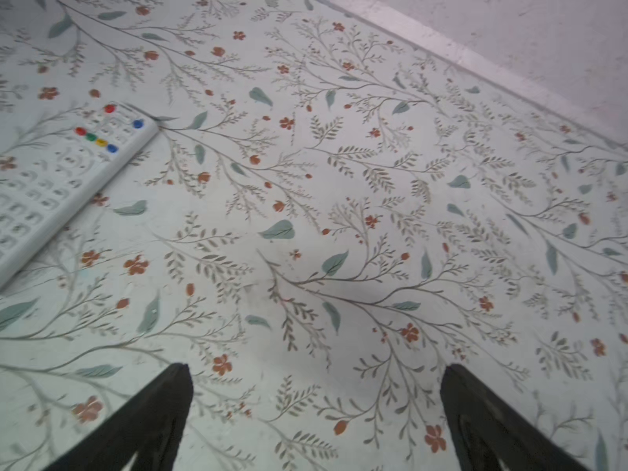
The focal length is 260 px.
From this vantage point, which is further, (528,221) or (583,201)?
(583,201)

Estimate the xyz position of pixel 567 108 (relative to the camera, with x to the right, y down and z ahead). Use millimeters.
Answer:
(414, -195, 416)

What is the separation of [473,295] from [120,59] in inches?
17.72

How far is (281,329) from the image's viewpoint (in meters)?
0.22

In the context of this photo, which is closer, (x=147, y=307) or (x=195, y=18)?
(x=147, y=307)

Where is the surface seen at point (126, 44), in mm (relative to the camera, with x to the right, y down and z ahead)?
(-216, -206, 301)

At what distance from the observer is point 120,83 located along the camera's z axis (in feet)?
0.93

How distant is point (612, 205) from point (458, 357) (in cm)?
32.6

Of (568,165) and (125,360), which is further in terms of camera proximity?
(568,165)

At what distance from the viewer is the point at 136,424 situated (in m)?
0.07

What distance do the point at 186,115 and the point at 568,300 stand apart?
1.494ft

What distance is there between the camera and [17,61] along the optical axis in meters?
0.27

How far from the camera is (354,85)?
1.121 ft

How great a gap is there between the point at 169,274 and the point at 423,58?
17.10 inches

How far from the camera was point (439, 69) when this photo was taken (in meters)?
0.39

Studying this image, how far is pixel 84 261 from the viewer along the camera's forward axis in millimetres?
218

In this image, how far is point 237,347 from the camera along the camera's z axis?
213 millimetres
